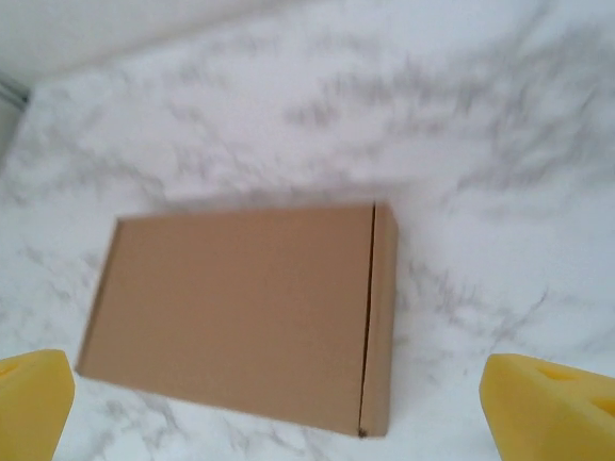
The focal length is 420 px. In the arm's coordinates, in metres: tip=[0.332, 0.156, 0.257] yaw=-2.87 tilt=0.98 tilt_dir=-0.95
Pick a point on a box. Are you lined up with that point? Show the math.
Box: pixel (256, 312)
Going straight down, the gripper lands at: (438, 406)
Gap right in the image ≈ -0.116 m
Gap up in the image ≈ 0.065 m
Image right, in the arm's axes = (cos(yaw), sin(yaw)) = (cos(-2.87), sin(-2.87)) = (-0.963, -0.268)
Image up, in the arm's axes = (-sin(yaw), cos(yaw)) = (0.268, -0.963)
Move = gap right * image right + gap up * image up = -0.116 * (-0.963, -0.268) + 0.065 * (0.268, -0.963) = (0.129, -0.032) m
Goal = tip + move = (0.332, 0.156) + (0.129, -0.032) = (0.461, 0.124) m
Distance to move = sqrt(0.129^2 + (-0.032)^2) = 0.133 m
Lined up (within 0.02 m)? 0.133 >= 0.02, so no
